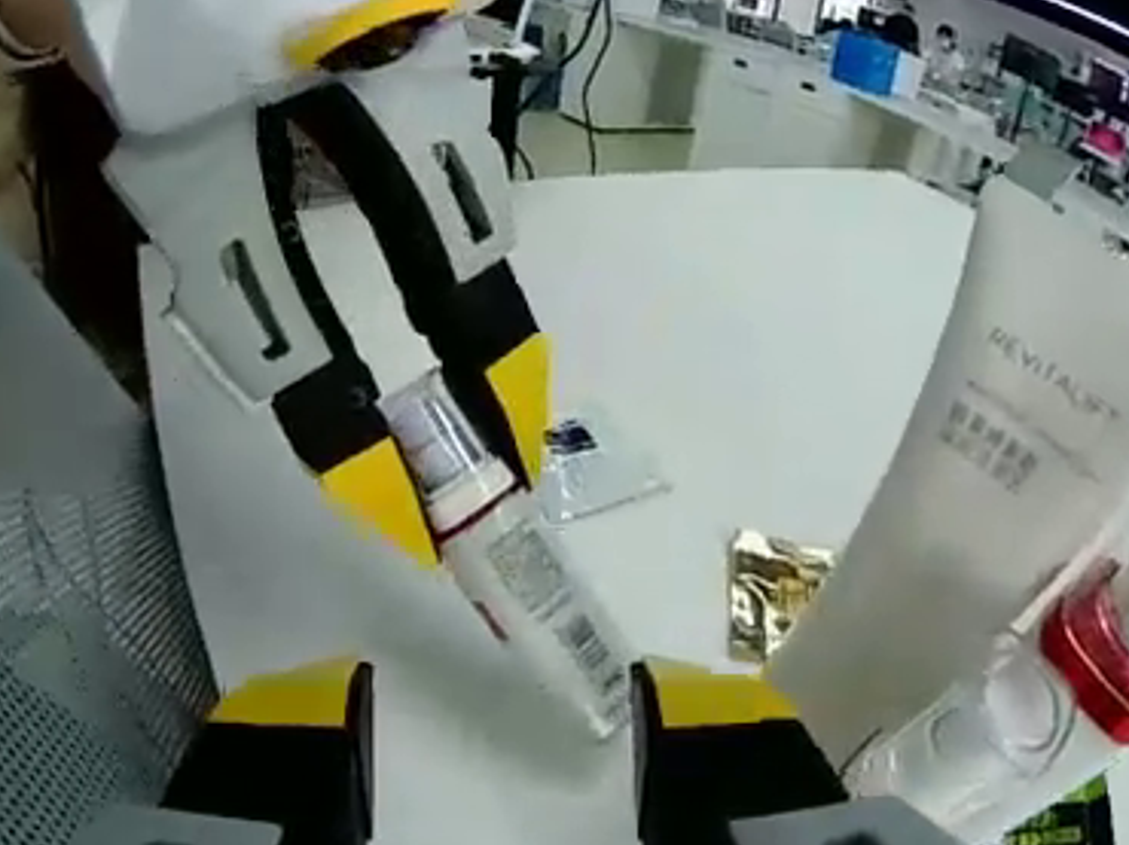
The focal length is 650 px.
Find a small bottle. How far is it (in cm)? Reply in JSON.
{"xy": [498, 547], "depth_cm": 16.8}
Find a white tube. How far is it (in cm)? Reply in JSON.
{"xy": [965, 562], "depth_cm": 10.5}
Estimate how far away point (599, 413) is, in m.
0.325
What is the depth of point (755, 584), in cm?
24.1
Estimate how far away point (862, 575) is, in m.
0.130
